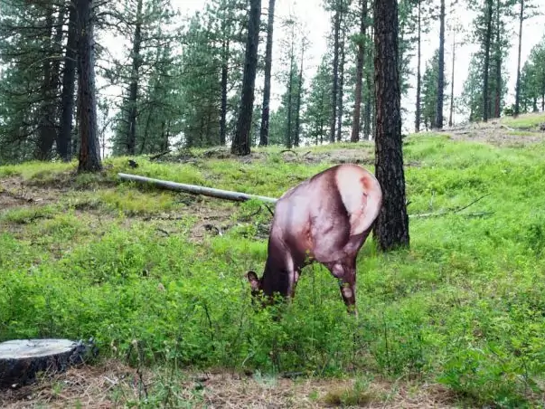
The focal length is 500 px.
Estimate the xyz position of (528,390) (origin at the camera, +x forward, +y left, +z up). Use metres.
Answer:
(3.37, -1.74, -1.26)

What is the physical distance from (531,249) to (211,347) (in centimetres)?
581

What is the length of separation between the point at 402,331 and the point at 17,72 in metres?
21.0

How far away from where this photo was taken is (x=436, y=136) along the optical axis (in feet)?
65.9

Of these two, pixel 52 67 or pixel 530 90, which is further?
pixel 530 90

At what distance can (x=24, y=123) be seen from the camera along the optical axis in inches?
787

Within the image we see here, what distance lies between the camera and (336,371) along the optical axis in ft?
12.5

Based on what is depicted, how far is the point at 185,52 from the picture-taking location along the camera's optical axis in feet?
101

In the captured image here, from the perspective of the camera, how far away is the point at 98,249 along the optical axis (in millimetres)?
8133

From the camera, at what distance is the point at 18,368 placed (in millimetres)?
3597

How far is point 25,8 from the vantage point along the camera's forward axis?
59.4 ft

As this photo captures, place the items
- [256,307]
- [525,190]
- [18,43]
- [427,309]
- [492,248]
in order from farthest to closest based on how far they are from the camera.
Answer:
[18,43] → [525,190] → [492,248] → [427,309] → [256,307]

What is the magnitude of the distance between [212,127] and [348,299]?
3360 centimetres

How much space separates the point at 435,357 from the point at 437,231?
17.3 ft

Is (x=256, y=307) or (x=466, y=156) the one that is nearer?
(x=256, y=307)

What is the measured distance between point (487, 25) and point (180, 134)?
26.2 meters

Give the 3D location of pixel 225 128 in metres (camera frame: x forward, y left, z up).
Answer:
(33.59, 3.17, 5.09)

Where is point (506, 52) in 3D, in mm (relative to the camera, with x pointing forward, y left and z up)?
(52548, -24811, 16045)

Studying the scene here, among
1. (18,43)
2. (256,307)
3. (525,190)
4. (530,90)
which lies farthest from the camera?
(530,90)

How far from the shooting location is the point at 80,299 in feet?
15.9

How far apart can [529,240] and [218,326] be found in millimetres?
5943

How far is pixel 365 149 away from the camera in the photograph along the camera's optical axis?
1847 cm

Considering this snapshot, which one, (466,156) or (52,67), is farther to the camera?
(52,67)
